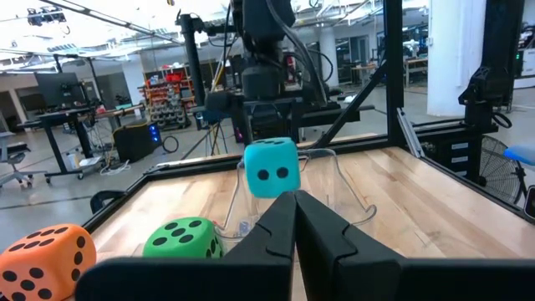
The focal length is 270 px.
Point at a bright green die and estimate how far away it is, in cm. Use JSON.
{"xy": [185, 238], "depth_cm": 31.8}
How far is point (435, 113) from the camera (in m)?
3.94
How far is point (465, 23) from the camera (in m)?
3.39
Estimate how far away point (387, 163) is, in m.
0.65
